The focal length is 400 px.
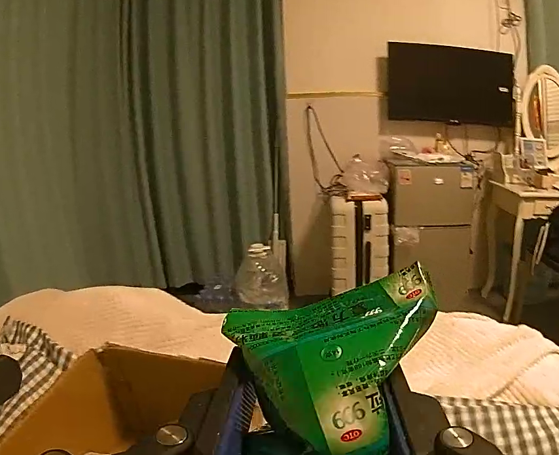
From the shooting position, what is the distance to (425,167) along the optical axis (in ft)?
5.826

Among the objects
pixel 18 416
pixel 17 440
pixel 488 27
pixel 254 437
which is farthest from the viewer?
pixel 488 27

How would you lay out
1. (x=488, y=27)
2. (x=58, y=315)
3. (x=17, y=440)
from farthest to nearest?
(x=488, y=27) > (x=58, y=315) > (x=17, y=440)

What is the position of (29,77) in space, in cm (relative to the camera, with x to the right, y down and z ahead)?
(-100.5, -60.8, 131.4)

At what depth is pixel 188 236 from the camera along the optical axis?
96.38 inches

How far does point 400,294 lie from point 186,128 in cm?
231.6

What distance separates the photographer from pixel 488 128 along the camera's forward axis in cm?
199.8

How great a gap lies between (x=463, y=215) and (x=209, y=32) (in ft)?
5.608

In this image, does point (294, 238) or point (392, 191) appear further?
point (294, 238)

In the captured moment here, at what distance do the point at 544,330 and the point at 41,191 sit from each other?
2.411m

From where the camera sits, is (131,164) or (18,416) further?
(131,164)

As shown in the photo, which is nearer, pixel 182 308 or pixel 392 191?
pixel 182 308

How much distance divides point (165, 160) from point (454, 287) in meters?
1.770

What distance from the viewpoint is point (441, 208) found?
1.814 m

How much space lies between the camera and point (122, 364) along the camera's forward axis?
0.445m

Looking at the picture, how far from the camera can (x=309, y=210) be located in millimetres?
2275

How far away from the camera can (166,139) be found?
2.309 m

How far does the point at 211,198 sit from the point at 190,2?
1.192 metres

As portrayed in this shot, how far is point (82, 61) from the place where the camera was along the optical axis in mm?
1716

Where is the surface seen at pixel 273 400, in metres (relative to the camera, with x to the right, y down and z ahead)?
(-0.002, 0.042, 0.094)

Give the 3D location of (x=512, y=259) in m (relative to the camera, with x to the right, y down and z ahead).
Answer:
(1.176, 0.151, 1.808)

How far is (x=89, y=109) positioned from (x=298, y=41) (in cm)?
115.7

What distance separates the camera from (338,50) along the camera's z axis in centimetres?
203.9
